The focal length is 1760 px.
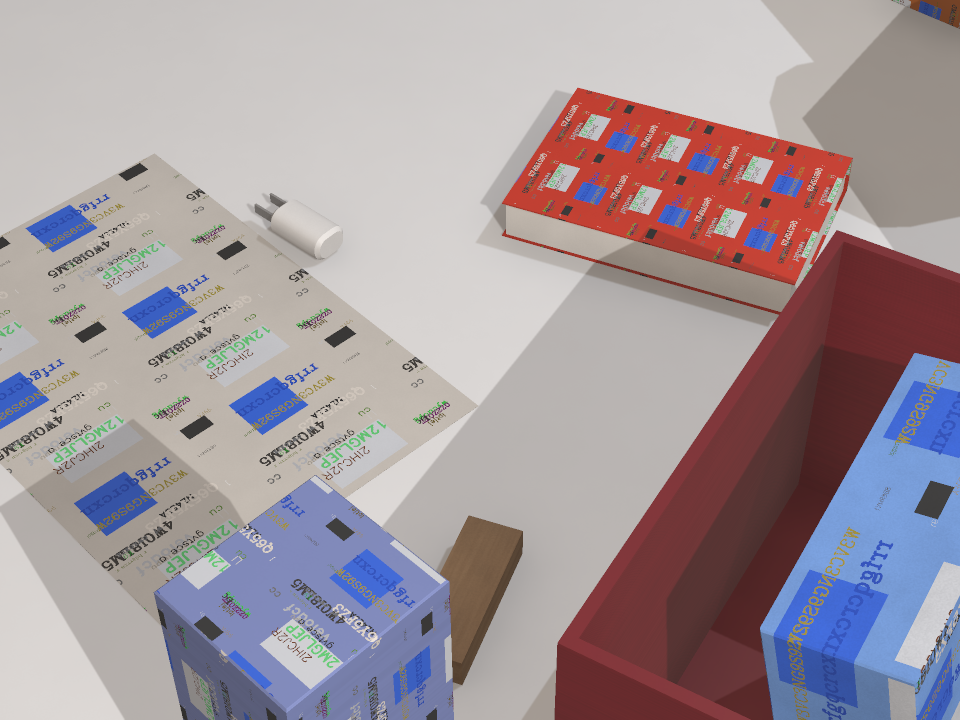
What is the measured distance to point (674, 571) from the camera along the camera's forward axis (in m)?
0.734

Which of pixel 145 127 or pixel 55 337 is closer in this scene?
pixel 55 337

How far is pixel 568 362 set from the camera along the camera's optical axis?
974mm

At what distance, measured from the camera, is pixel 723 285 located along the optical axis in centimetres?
100.3

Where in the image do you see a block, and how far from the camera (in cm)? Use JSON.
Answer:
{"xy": [478, 584], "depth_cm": 84.5}

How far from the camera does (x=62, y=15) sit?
121.0 centimetres

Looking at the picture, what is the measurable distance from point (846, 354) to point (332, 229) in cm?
33.2

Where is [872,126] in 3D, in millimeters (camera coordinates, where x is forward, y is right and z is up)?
(1117, 249, 148)

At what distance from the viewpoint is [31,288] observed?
101.8 cm

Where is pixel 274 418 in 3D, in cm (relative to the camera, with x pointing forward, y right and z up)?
(94.6, -11.0, -3.1)

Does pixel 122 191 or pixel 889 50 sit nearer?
pixel 122 191

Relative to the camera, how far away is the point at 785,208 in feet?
3.356

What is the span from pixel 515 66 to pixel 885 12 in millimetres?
260

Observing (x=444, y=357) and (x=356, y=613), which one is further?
(x=444, y=357)

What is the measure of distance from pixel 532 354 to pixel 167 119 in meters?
0.313

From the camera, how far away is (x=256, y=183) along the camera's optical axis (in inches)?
42.64

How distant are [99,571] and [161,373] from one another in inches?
5.38

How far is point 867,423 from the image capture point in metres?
0.853
